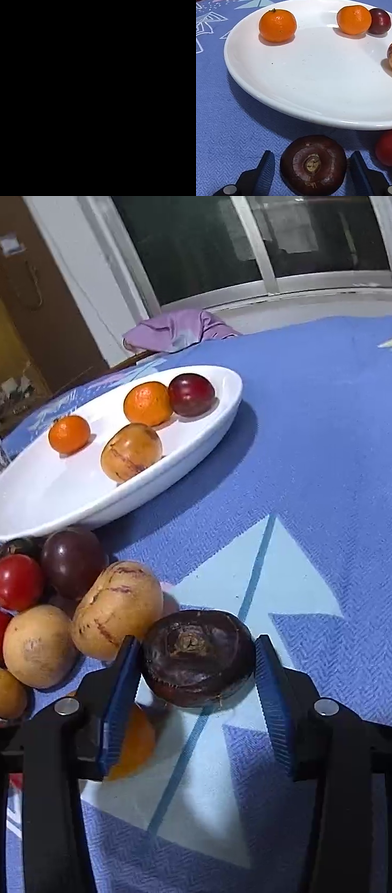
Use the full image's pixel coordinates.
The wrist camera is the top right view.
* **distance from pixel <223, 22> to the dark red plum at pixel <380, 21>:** 10.2 inches.
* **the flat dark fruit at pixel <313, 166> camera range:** 4.0 inches.
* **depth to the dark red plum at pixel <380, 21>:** 8.5 inches.
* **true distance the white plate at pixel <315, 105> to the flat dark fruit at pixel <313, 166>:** 2.2 inches.
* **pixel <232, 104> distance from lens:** 6.3 inches.
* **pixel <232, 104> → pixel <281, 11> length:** 4.8 inches.
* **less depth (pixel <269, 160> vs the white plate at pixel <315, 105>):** Pixel <269, 160>.
